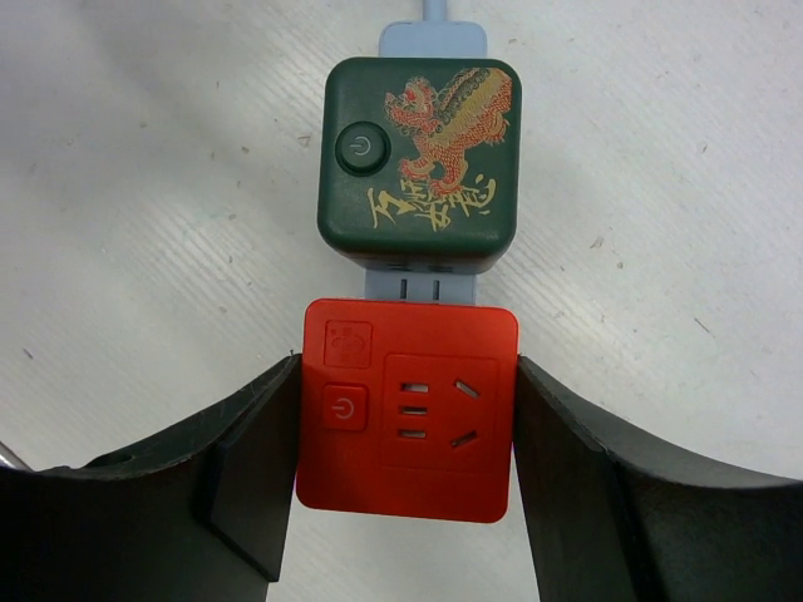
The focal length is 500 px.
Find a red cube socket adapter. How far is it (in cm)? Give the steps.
Location: (408, 388)
Edge pixels: (302, 403), (512, 416)
Apparent size = √((512 - 302)² + (416 - 403)²) = 210 px
Actual size ≈ 5.7 cm
Distance from the camera = focal length × actual size / apparent size = 500 × 5.7 / 210 = 13.6 cm
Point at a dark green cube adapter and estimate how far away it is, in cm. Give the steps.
Location: (419, 159)
Edge pixels: (415, 264), (423, 58)
Apparent size = √((423 - 415)² + (264 - 58)²) = 206 px
Actual size ≈ 5.7 cm
Distance from the camera = focal length × actual size / apparent size = 500 × 5.7 / 206 = 13.8 cm
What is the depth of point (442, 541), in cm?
23.8
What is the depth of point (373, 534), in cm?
23.8
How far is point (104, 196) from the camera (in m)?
0.23
